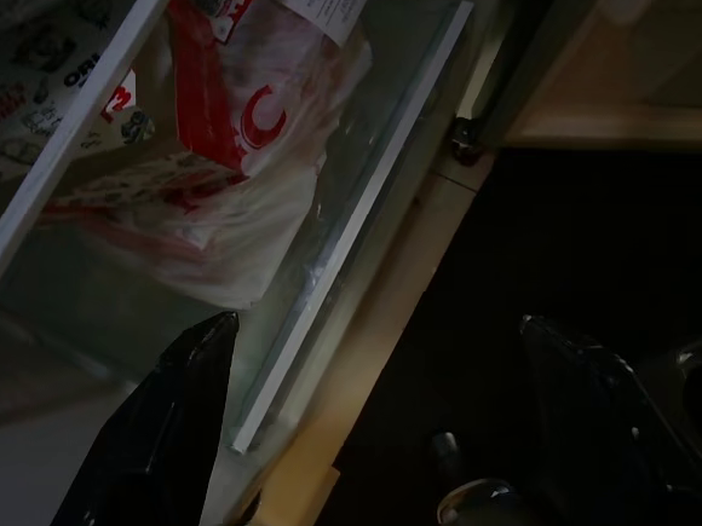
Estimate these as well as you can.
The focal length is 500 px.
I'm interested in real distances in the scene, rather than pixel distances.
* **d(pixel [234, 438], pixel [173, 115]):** 27.1 cm
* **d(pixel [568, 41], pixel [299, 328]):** 37.3 cm
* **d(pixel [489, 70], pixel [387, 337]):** 37.5 cm
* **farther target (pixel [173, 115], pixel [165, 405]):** pixel [173, 115]
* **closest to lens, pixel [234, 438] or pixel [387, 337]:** pixel [234, 438]
